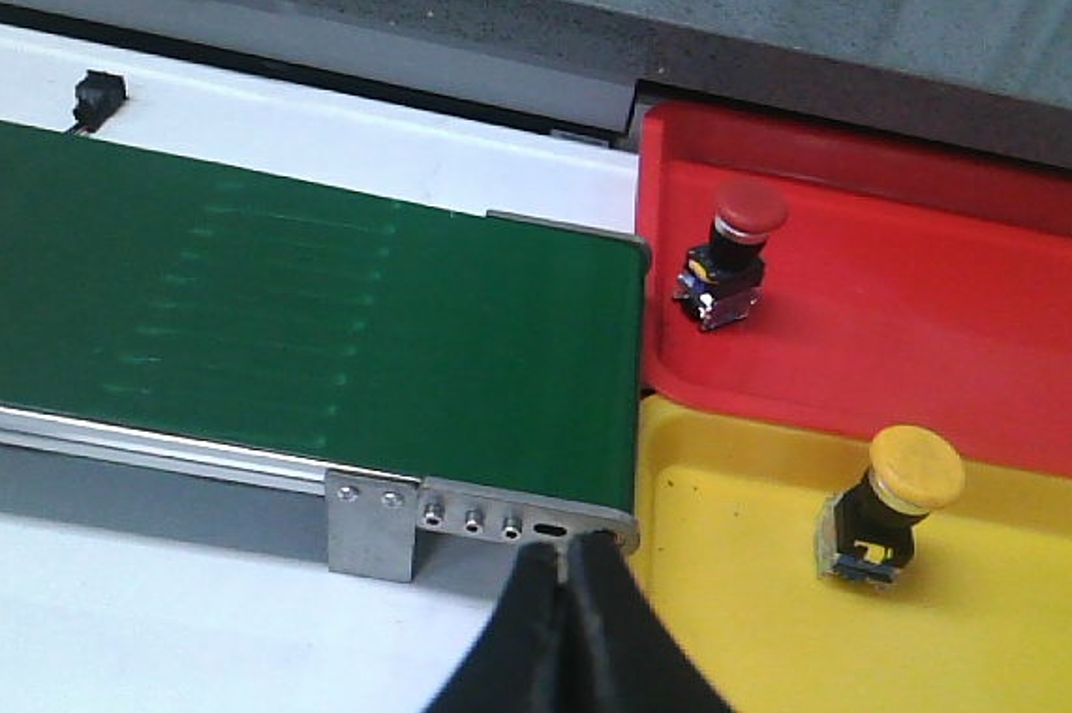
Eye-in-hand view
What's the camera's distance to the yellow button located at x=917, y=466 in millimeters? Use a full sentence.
Relative to the camera, the yellow button located at x=917, y=466 sits at a depth of 358 mm.
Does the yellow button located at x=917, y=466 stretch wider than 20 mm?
Yes.
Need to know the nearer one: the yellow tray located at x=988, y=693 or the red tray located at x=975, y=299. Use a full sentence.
Weighing the yellow tray located at x=988, y=693 against the red tray located at x=975, y=299 for camera distance, the nearer is the yellow tray.
